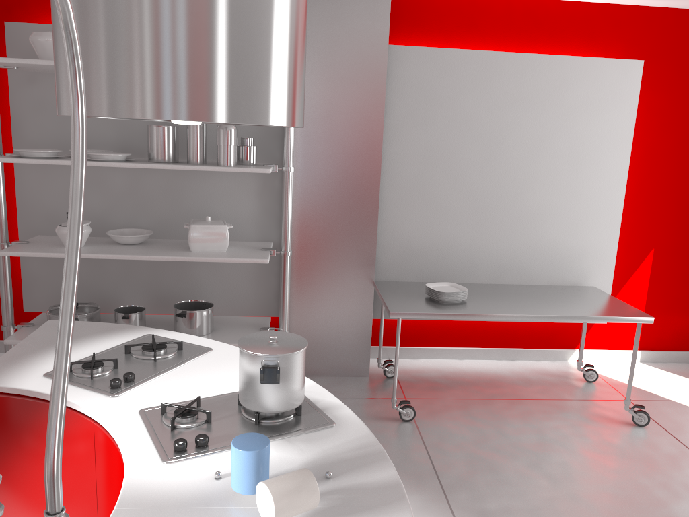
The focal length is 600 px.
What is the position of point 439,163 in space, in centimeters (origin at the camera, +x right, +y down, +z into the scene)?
(63, -63, 393)

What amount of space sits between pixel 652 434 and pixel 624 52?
257cm

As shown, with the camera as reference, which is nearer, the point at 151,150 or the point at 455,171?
the point at 151,150

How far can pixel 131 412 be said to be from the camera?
1603 millimetres

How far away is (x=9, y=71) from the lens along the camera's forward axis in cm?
361

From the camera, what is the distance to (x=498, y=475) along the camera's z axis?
9.82ft

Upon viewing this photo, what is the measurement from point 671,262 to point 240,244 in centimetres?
323

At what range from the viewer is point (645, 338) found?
465cm

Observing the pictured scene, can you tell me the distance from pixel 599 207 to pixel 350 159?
5.74ft

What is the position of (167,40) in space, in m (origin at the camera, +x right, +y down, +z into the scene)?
(-0.39, -0.47, 1.30)

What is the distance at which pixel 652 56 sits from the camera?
420 cm

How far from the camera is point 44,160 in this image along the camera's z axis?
3.18 m

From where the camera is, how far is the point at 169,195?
384cm

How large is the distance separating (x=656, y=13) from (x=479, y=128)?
1.55m

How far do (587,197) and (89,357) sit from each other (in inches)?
132

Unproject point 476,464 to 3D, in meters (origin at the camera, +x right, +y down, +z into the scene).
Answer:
(0.68, 1.06, 3.09)

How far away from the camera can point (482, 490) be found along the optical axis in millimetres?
2859

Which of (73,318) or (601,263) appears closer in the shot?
(73,318)

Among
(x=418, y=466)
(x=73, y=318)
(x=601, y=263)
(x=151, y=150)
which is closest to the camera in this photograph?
(x=73, y=318)

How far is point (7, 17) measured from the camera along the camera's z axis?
3821 mm

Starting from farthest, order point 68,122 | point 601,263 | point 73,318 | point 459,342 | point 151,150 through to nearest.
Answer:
point 459,342 → point 601,263 → point 68,122 → point 151,150 → point 73,318

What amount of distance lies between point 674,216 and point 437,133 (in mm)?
2006

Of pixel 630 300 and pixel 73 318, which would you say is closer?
pixel 73 318
